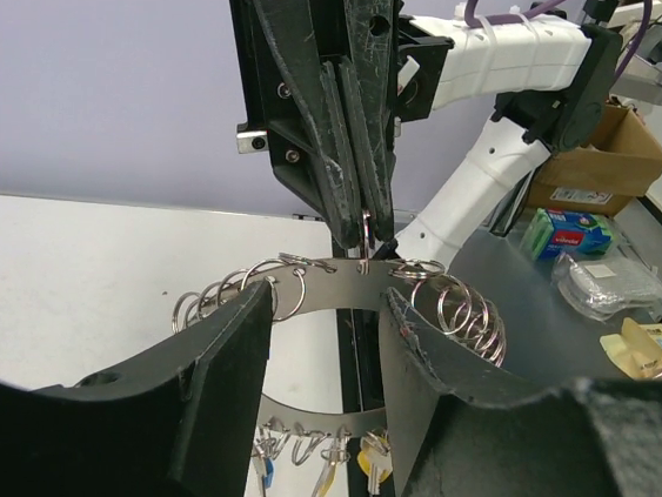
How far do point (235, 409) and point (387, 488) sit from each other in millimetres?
459

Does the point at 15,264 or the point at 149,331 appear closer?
the point at 149,331

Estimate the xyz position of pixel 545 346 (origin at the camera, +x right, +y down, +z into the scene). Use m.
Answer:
(0.316, 0.144, 0.677)

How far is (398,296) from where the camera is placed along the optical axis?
0.420ft

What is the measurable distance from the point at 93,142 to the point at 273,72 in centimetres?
67.9

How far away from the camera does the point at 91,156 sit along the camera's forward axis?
767 mm

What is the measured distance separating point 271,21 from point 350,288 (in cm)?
10.0

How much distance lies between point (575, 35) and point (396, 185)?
46.4 centimetres

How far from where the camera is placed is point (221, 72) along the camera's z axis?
2.251 feet

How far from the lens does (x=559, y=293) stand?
76.5 centimetres

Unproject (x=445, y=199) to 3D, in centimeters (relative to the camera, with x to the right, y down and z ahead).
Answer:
(12.8, -5.5, 51.5)

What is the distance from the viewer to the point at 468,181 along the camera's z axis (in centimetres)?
50.0

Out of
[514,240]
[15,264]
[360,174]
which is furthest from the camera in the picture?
[514,240]

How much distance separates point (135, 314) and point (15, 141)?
1.256ft

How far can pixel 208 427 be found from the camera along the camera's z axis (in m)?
0.084

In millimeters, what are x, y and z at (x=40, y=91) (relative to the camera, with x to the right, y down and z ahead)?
(-436, -237, 691)

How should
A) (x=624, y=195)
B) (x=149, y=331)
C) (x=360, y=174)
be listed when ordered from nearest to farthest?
1. (x=360, y=174)
2. (x=149, y=331)
3. (x=624, y=195)

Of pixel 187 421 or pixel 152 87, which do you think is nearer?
pixel 187 421

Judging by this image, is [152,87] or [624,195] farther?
[624,195]

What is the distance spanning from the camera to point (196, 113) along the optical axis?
72.7 cm

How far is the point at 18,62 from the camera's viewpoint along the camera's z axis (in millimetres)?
662

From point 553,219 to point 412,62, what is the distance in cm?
59.8

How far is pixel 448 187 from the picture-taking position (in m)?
0.515
